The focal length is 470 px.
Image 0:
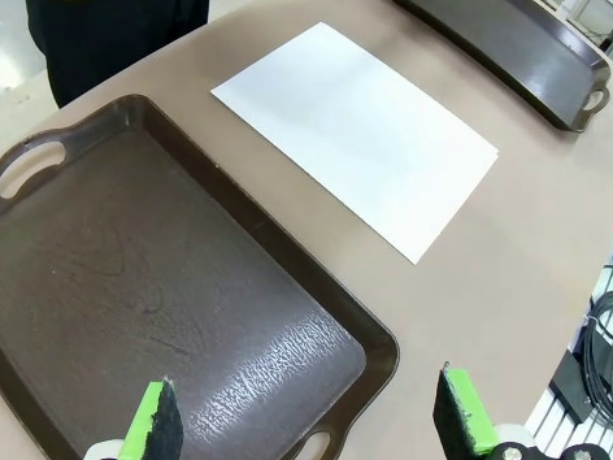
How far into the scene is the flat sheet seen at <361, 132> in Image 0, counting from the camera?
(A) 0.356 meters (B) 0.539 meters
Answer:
(B)
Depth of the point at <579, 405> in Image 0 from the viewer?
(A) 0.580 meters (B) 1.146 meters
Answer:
(A)
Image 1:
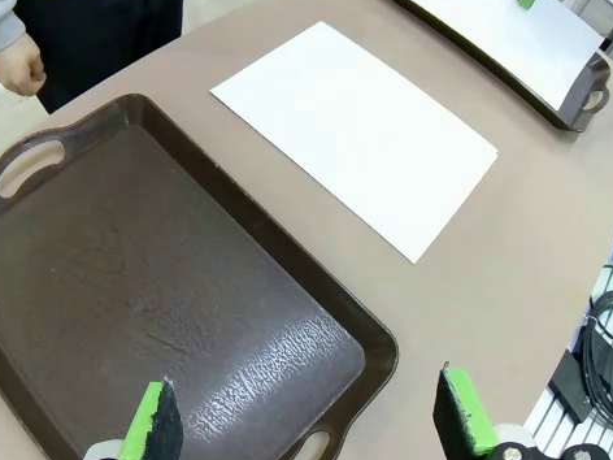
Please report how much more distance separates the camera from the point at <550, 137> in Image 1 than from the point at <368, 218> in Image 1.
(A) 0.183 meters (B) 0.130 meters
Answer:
(B)
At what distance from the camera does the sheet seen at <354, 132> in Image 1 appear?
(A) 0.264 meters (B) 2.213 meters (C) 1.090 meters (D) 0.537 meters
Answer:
(D)
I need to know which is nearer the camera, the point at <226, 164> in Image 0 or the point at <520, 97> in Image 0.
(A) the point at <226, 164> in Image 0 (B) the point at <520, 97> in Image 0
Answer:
(A)
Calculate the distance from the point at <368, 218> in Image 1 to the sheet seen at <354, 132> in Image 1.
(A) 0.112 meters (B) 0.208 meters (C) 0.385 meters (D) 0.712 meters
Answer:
(A)
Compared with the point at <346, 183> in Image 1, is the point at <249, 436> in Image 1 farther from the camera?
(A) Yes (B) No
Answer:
(B)
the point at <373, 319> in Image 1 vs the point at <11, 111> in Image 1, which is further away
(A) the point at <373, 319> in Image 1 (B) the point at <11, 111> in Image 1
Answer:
(B)
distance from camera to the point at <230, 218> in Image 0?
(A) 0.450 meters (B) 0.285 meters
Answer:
(A)
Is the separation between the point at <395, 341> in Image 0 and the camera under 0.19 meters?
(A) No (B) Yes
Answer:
(A)
